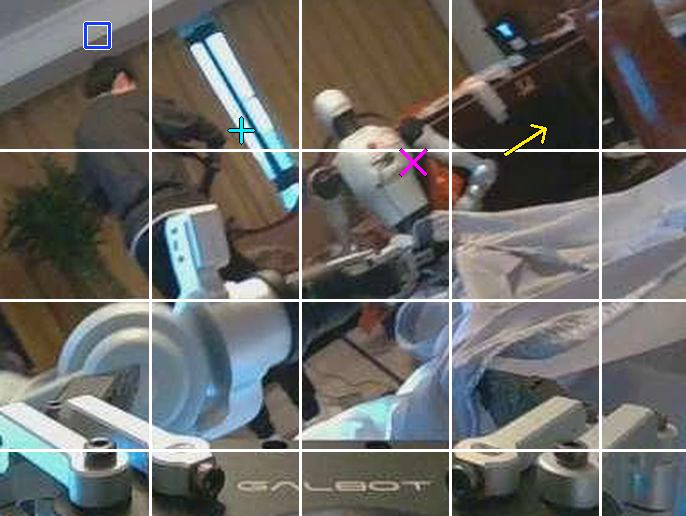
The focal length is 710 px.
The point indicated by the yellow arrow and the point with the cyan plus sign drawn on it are 2.33 metres apart.
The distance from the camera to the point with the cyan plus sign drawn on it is 5.10 metres.
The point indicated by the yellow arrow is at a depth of 3.60 metres.
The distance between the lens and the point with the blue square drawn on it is 4.12 metres.
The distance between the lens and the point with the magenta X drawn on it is 2.81 metres.
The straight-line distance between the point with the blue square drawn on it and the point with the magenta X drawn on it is 2.42 metres.
